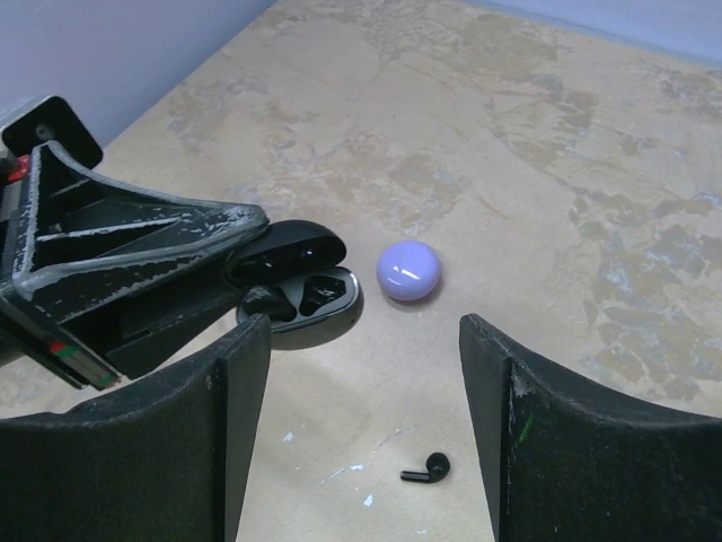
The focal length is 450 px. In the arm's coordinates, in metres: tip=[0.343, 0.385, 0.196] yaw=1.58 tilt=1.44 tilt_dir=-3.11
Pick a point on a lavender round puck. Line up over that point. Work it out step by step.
Lavender round puck: pixel (410, 268)
Going straight down, the gripper lands at: (420, 434)
Error right in the image ~ 0.002 m
Error up in the image ~ 0.117 m
Image right, in the arm's axes = (cos(yaw), sin(yaw)) = (cos(1.58), sin(1.58)) = (-0.009, 1.000)
Image up, in the arm's axes = (-sin(yaw), cos(yaw)) = (-1.000, -0.009)
Move = error right * image right + error up * image up = 0.002 * (-0.009, 1.000) + 0.117 * (-1.000, -0.009) = (-0.117, 0.001) m
New position = tip + move = (0.343, 0.385) + (-0.117, 0.001) = (0.226, 0.386) m
Distance to move = sqrt((-0.117)**2 + 0.001**2) = 0.117 m
Already lined up (within 0.02 m)? 0.117 >= 0.02, so no
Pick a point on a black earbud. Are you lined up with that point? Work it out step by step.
Black earbud: pixel (437, 463)
Going straight down, the gripper lands at: (420, 434)
Error right in the image ~ 0.010 m
Error up in the image ~ -0.020 m
Image right, in the arm's axes = (cos(yaw), sin(yaw)) = (cos(1.58), sin(1.58)) = (-0.009, 1.000)
Image up, in the arm's axes = (-sin(yaw), cos(yaw)) = (-1.000, -0.009)
Move = error right * image right + error up * image up = 0.010 * (-0.009, 1.000) + (-0.020) * (-1.000, -0.009) = (0.020, 0.010) m
New position = tip + move = (0.343, 0.385) + (0.020, 0.010) = (0.363, 0.395) m
Distance to move = sqrt(0.020**2 + 0.010**2) = 0.022 m
Lined up (within 0.02 m)? 0.022 >= 0.02, so no
